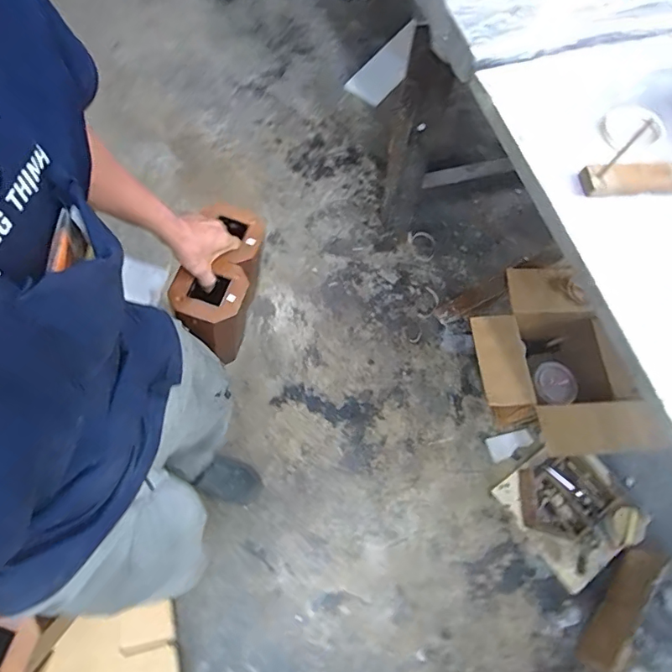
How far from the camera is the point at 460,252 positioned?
159.2cm

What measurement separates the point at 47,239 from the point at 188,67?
1960mm

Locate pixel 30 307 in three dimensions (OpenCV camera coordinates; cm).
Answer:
(-14.7, -1.4, 22.8)

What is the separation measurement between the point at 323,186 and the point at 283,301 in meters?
0.466

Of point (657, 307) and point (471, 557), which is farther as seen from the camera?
point (471, 557)

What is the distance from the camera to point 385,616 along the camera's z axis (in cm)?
116.4

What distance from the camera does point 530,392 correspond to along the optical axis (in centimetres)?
114.7

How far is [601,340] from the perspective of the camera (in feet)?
4.158

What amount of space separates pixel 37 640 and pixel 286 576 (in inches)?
28.41

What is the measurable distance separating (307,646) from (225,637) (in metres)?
0.191

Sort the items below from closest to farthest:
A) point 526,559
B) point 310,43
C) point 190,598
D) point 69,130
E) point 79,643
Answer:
point 69,130
point 79,643
point 190,598
point 526,559
point 310,43

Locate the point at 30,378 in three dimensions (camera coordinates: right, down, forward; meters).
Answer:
(-0.161, 0.022, 0.251)

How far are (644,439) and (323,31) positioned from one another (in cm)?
193.2

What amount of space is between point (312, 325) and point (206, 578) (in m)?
0.708

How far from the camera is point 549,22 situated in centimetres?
86.3

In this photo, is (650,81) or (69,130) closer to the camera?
(69,130)

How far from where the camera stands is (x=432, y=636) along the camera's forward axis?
1.163m

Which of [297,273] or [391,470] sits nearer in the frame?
[391,470]

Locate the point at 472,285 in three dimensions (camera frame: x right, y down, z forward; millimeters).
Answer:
(435, -161, 1530)

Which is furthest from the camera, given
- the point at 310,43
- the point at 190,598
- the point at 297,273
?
the point at 310,43

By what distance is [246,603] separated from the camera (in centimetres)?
114.3

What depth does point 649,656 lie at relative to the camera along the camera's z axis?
3.716ft

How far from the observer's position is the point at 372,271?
4.966 feet
